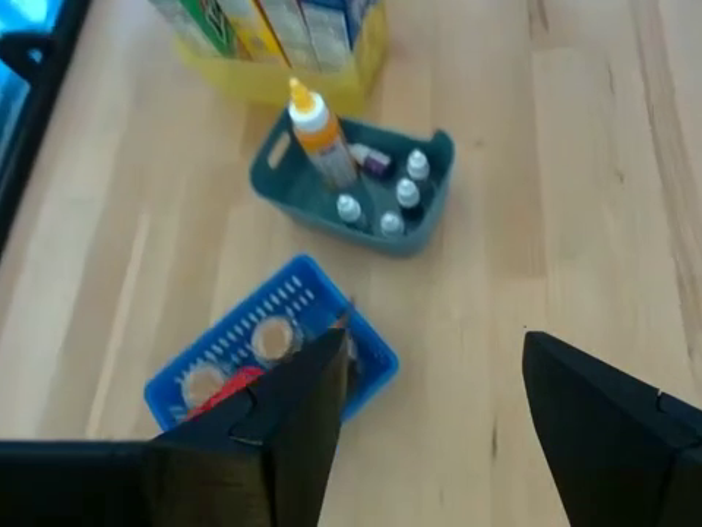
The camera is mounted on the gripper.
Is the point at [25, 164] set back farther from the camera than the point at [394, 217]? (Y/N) Y
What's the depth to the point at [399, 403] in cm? 35.4 centimetres
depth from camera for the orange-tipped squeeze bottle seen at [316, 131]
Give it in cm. 35.9 centimetres
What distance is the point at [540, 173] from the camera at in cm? 39.2 centimetres
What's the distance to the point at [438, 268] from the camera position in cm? 38.5 centimetres
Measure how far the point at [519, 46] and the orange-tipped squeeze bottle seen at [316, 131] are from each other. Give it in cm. 23.5 centimetres
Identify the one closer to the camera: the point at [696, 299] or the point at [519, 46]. the point at [696, 299]
